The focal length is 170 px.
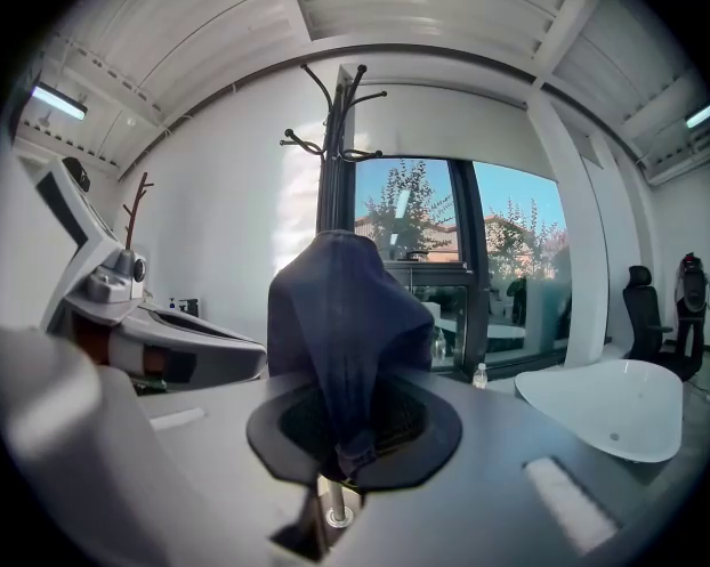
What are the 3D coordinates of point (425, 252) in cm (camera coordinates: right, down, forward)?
(39.3, -17.2, 91.4)

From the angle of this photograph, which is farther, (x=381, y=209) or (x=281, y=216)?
(x=381, y=209)

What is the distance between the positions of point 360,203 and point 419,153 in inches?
17.71

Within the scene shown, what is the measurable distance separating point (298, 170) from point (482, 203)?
99.4 cm

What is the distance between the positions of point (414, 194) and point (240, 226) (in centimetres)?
96.7

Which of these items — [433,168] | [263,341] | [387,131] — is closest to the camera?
[263,341]

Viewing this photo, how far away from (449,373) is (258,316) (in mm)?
1067

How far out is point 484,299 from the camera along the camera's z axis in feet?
2.529

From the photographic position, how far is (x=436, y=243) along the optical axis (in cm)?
90.6

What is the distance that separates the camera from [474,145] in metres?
0.730

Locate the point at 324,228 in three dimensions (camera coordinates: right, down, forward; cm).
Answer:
(-7.0, -12.6, 38.4)

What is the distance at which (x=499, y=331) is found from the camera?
0.894m

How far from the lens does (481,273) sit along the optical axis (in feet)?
2.538

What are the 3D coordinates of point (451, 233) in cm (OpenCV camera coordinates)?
(55.6, -28.9, 89.2)

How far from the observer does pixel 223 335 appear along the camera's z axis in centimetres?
12.0

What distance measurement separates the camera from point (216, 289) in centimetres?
72.0

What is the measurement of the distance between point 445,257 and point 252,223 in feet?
3.306

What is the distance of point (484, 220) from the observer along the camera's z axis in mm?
785

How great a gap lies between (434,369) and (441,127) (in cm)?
148.7

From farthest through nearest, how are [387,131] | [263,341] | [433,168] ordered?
[433,168]
[387,131]
[263,341]

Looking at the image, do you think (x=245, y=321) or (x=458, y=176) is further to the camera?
(x=458, y=176)

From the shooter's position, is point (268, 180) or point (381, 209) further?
point (381, 209)

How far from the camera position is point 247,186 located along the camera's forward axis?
715mm
